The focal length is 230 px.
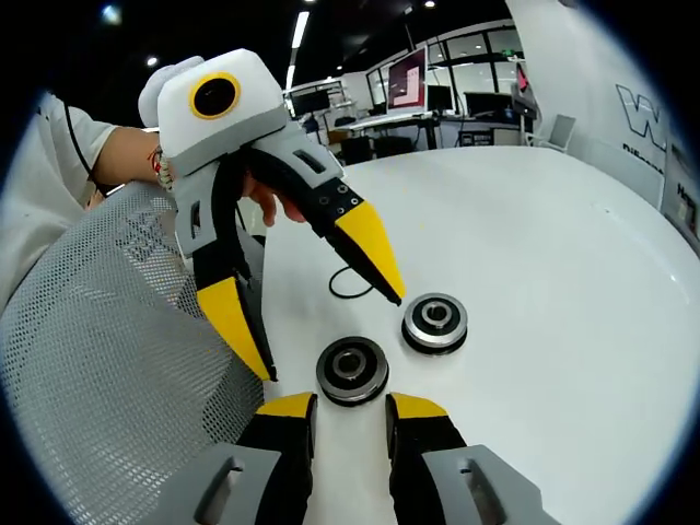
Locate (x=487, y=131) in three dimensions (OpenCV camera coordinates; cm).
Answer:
(124.6, -138.3, 152.3)

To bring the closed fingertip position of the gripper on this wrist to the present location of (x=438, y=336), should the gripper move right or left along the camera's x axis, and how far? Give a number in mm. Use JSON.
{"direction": "right", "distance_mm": 48}

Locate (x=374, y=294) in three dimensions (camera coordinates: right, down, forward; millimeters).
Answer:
(19, 11, 191)

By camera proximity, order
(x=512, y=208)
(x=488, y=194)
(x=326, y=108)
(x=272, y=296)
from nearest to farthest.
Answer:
(x=272, y=296) → (x=512, y=208) → (x=488, y=194) → (x=326, y=108)

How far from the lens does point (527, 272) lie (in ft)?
0.551

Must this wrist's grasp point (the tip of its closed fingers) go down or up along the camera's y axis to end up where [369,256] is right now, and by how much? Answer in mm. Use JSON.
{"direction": "up", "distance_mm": 73}

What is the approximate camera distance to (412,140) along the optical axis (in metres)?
1.958

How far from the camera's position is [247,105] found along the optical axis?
0.291 feet

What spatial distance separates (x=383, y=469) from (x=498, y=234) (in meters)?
0.247

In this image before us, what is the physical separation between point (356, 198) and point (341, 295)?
10.1cm

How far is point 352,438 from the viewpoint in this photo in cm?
10.9

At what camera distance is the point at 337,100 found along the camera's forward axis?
374.8 cm

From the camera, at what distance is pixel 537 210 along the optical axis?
0.244m

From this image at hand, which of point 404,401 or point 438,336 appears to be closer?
point 404,401

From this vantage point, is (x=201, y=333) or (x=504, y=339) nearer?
(x=504, y=339)

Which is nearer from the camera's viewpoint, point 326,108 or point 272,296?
point 272,296

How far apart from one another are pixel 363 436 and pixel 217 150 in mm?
184

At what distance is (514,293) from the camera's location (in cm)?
15.6

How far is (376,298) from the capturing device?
0.614 ft

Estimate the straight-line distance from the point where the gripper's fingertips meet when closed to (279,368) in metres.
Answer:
0.064

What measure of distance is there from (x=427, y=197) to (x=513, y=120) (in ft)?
7.989

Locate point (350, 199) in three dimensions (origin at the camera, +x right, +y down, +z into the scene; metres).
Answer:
(-0.001, -0.041, 0.110)

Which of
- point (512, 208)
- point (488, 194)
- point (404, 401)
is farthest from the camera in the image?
point (488, 194)

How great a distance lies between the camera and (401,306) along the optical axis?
0.175 meters

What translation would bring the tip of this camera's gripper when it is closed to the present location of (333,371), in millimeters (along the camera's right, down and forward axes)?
(-15, -10, 1)
